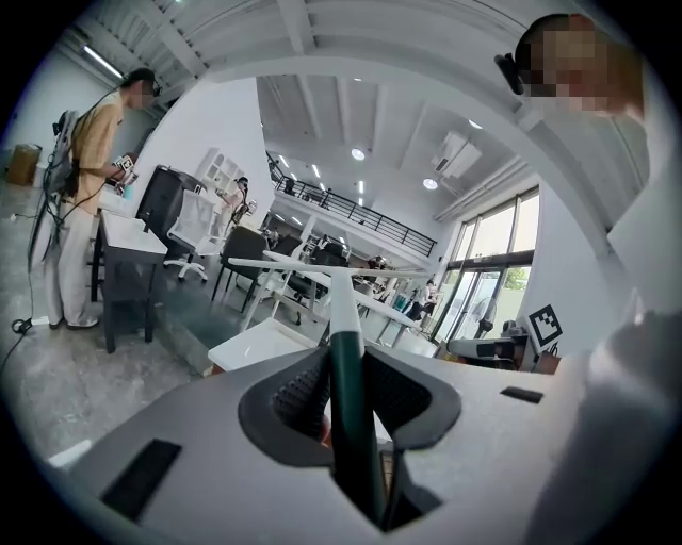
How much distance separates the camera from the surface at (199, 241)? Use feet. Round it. 4 ft
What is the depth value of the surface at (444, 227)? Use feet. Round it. 19 ft
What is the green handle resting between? the two dark gripper jaws
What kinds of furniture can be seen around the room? chairs, tables, shelves
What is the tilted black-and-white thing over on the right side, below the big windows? It is a square marker with a blocky black-and-white pattern.
